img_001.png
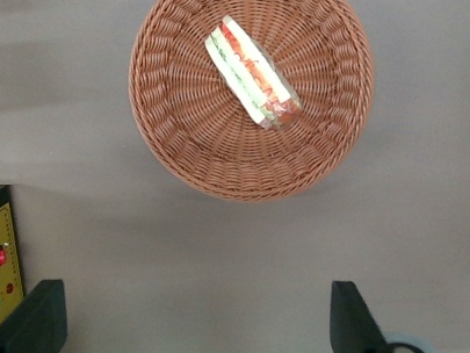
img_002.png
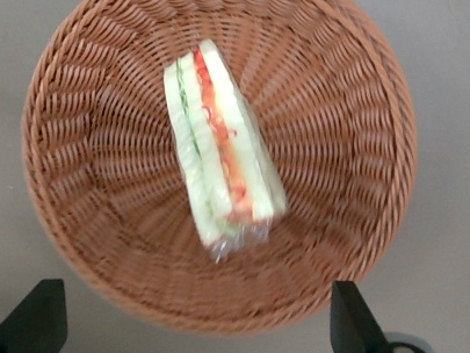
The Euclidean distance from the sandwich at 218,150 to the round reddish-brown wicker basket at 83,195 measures 0.15 m.
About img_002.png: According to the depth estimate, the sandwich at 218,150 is 0.29 m from the camera.
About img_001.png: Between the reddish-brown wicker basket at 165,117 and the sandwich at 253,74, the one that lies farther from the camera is the reddish-brown wicker basket.
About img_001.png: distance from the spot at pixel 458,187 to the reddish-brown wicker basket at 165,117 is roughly 0.41 m
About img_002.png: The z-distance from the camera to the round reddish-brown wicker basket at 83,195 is 0.38 m.
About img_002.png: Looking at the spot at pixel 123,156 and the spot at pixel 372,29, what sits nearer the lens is the spot at pixel 372,29.
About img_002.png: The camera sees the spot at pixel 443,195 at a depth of 0.39 m.
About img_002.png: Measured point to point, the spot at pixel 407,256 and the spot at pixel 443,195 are 0.06 m apart.
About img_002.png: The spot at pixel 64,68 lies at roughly 0.33 m from the camera.
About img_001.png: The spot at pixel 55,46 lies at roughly 0.58 m from the camera.
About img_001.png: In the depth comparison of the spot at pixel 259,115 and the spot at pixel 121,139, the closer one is the spot at pixel 259,115.
